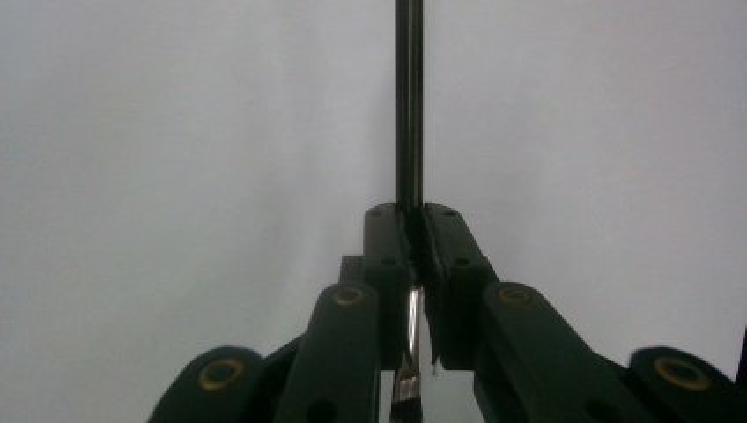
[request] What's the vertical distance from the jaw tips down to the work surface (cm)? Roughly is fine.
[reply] approximately 4 centimeters
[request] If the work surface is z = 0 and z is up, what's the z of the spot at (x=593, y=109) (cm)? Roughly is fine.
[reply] approximately 0 centimeters
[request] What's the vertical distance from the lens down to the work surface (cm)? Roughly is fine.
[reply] approximately 14 centimeters
